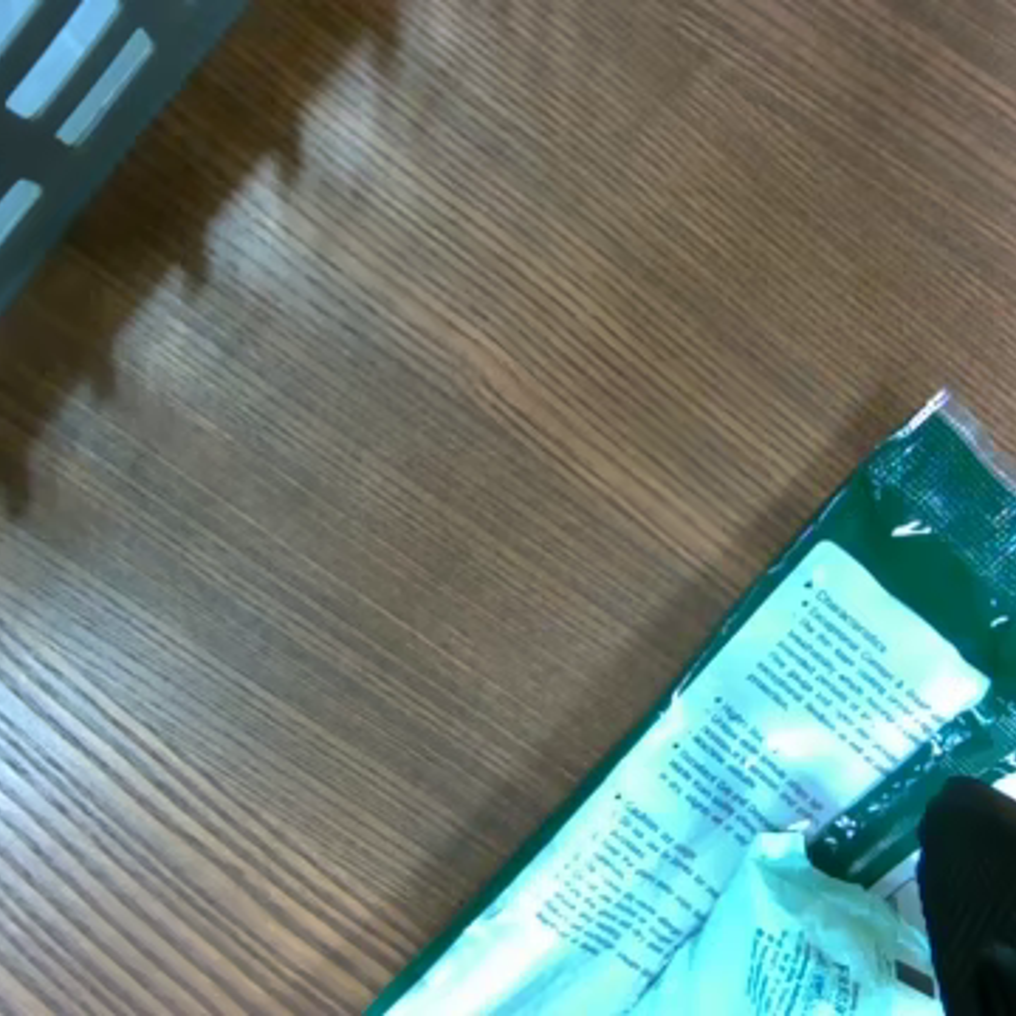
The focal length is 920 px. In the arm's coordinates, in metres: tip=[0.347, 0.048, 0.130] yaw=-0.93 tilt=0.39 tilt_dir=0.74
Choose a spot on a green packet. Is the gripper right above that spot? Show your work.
Green packet: pixel (944, 647)
Spot straight below the gripper: (474, 606)
Offset right in the picture ~ 0.114 m
Offset up in the picture ~ -0.006 m
Picture right, in the arm's axes = (cos(yaw), sin(yaw)) = (cos(-0.93), sin(-0.93)) = (0.598, -0.802)
Picture up, in the arm's axes = (-sin(yaw), cos(yaw)) = (0.802, 0.598)
Move = offset right * picture right + offset up * picture up = 0.114 * (0.598, -0.802) + (-0.006) * (0.802, 0.598) = (0.063, -0.095) m
Goal = tip + move = (0.347, 0.048) + (0.063, -0.095) = (0.410, -0.047) m
Distance to move = sqrt(0.063**2 + (-0.095)**2) = 0.114 m
Lined up (within 0.02 m)? 0.114 >= 0.02, so no
